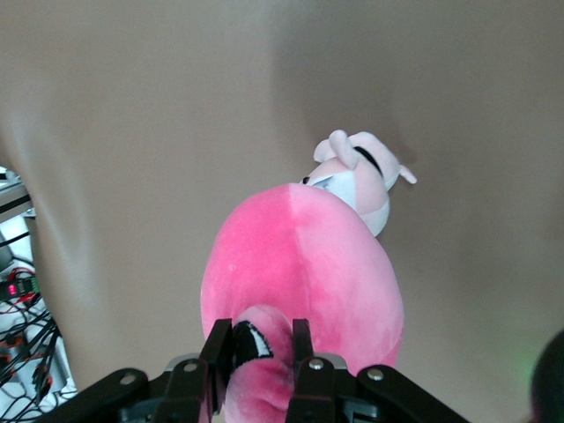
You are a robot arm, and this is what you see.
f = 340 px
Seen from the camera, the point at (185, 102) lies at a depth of 48.5 centimetres.
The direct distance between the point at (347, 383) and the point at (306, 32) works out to 44.2 centimetres.
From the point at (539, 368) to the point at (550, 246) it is 25.1 centimetres.
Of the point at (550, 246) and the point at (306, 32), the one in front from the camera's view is the point at (306, 32).
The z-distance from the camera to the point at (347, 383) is 11.3 centimetres.
